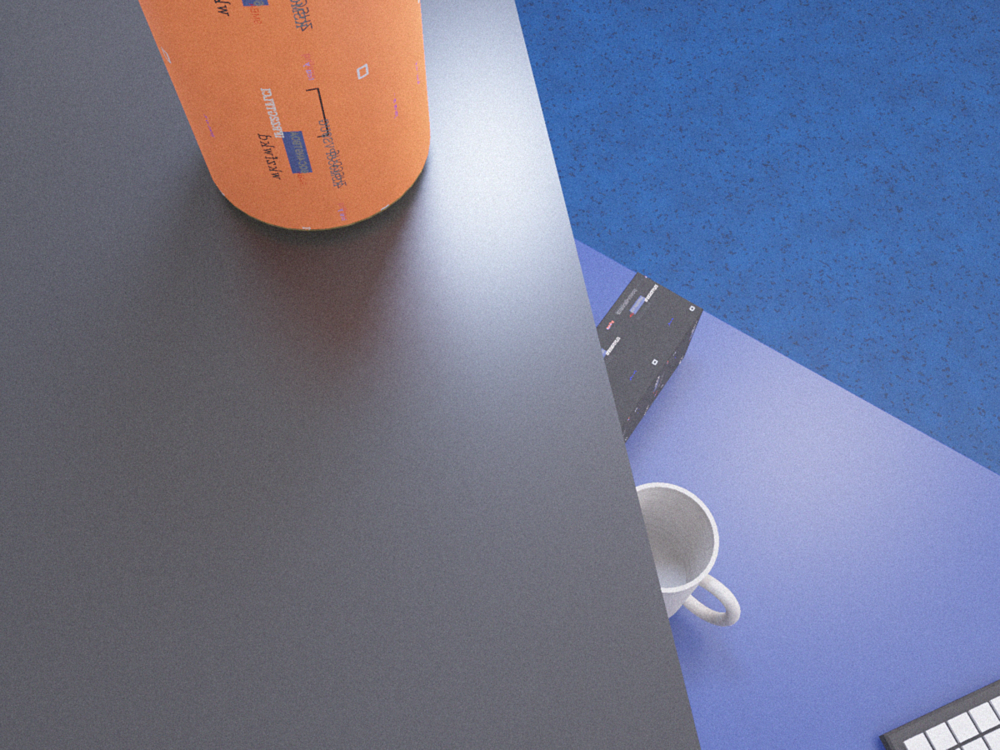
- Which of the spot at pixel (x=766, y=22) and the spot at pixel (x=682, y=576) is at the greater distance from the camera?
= spot at pixel (x=766, y=22)
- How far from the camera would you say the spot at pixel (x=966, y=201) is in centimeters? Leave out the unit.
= 178.2
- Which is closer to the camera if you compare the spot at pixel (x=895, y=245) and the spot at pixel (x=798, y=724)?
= spot at pixel (x=798, y=724)
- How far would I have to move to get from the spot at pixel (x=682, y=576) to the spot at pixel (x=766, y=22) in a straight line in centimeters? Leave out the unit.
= 156.3
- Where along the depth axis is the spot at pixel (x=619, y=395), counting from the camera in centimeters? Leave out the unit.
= 74.1
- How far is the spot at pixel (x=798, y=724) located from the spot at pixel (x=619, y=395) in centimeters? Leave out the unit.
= 28.1
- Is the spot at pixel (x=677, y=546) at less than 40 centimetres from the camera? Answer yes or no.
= no
